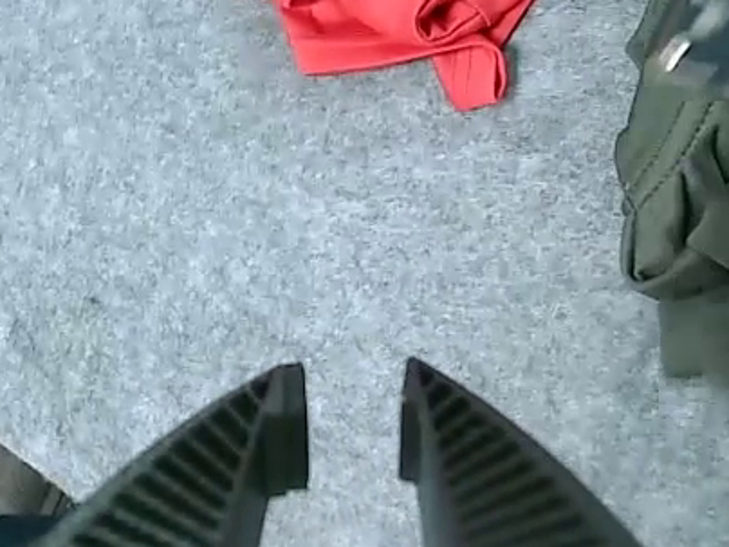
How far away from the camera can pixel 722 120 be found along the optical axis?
0.818 ft

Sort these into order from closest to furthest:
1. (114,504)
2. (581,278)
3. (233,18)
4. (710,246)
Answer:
(114,504) → (710,246) → (581,278) → (233,18)

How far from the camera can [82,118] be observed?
0.375m

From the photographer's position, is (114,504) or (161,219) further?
(161,219)

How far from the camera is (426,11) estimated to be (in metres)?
0.278

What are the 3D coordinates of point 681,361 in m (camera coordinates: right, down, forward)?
(0.097, 0.027, 0.254)

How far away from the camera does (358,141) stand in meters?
0.312

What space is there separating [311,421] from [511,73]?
0.482 feet

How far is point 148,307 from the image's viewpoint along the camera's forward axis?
34.4 centimetres

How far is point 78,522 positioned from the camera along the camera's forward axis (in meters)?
0.094

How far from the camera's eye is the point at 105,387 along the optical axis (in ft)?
1.143

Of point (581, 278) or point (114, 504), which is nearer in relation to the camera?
point (114, 504)

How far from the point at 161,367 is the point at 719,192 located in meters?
0.221

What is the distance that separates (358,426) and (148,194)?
0.459 ft

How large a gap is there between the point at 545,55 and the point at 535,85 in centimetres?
1.1

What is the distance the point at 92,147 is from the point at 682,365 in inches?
10.43

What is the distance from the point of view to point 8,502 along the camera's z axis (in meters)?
1.260

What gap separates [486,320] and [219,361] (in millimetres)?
111

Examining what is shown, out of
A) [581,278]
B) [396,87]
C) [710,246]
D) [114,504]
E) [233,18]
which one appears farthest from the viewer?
[233,18]

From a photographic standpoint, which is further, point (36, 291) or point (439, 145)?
point (36, 291)

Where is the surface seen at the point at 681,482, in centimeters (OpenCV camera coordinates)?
(9.5, 6.3, 25.0)

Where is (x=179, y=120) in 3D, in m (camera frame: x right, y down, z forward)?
(-0.080, -0.067, 0.351)

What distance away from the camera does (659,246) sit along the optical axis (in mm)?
256
